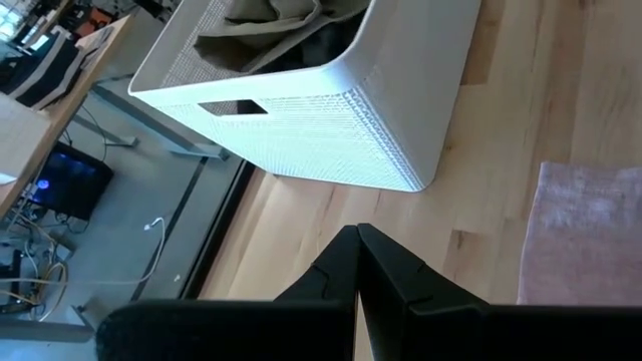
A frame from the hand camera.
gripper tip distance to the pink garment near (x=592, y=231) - 262 millimetres
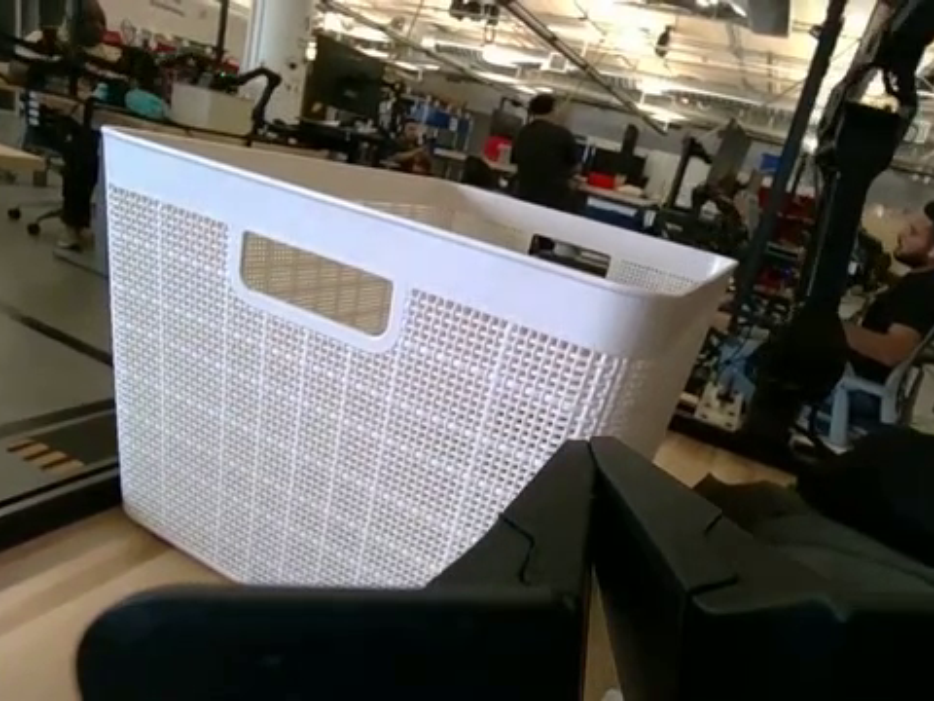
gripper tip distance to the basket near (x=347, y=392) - 190 millimetres
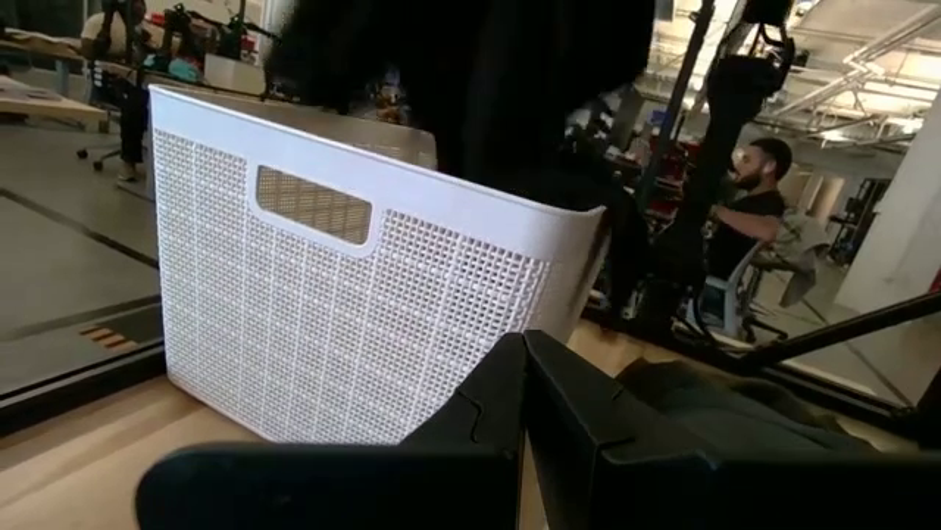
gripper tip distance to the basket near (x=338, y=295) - 190 millimetres
